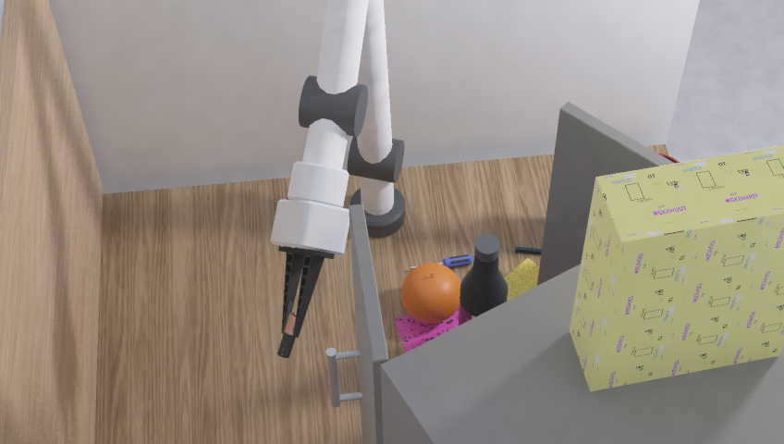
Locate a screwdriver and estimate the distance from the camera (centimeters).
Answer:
(455, 261), 185.8 centimeters

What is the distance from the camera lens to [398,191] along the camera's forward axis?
191.0cm

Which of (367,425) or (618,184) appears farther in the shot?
(367,425)

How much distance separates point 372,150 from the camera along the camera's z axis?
176.5 centimetres

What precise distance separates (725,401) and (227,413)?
78.3cm

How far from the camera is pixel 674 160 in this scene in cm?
185.3

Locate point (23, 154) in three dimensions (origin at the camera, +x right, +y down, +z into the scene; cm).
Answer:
(-39.8, -7.3, 144.4)

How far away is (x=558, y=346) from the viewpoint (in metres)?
1.169

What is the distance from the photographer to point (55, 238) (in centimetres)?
157.9

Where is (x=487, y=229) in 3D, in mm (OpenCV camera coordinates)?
(137, 11, 1909)

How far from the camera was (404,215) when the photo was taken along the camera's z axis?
6.246 ft

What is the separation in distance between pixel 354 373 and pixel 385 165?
0.280m

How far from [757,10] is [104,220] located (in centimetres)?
200.1

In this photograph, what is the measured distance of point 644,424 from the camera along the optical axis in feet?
3.681

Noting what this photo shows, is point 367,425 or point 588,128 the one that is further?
point 367,425

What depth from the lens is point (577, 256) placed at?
4.882ft

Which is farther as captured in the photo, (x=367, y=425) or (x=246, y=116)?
(x=246, y=116)

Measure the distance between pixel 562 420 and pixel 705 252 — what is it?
0.208 m
